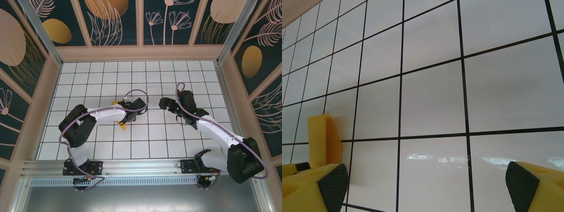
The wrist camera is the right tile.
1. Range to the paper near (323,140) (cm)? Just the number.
31
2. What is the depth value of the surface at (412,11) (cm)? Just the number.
30
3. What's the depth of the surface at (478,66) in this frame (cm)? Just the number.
22
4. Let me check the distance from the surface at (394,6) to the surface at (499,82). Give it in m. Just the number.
0.25
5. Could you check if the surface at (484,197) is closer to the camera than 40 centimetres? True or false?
true
